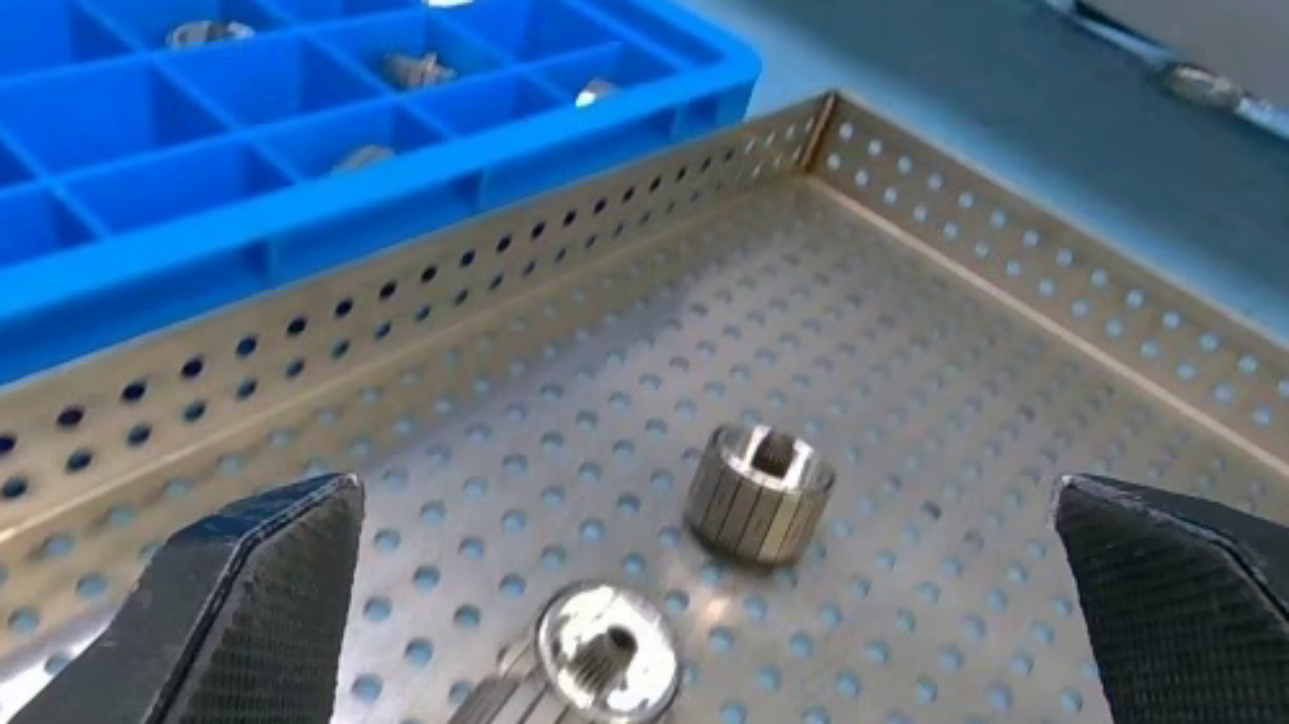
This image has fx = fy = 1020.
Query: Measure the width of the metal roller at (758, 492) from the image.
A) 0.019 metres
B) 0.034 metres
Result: B
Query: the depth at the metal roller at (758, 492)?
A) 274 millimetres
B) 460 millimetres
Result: A
